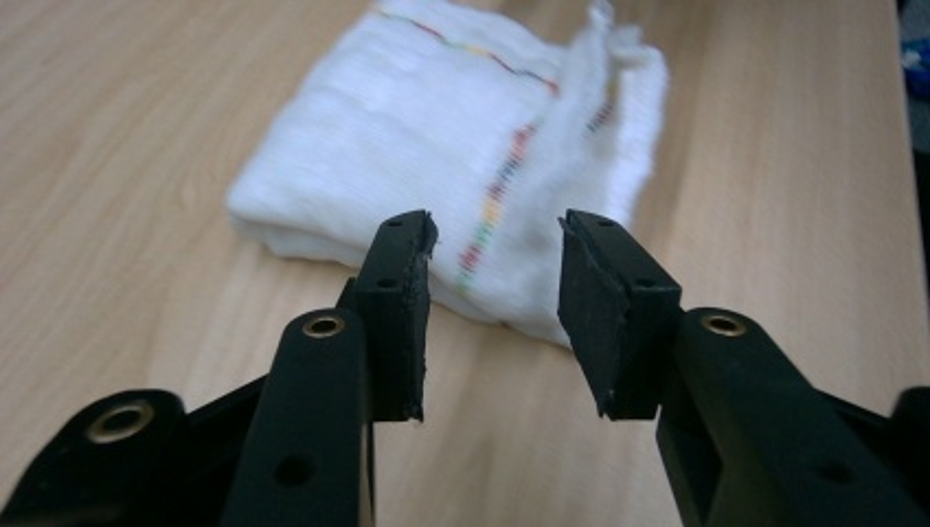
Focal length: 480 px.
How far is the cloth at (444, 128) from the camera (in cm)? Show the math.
Actual size ≈ 13.3 cm
Endpoints: (304, 83), (638, 192)
Size in the image = √((638 - 304)² + (192 - 83)²) = 351 px
Distance from the camera = focal length · actual size / size in the image = 480 · 13.3 / 351 = 18.2 cm
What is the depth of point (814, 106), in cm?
20.4
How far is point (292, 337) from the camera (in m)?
0.07
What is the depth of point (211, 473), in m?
0.06
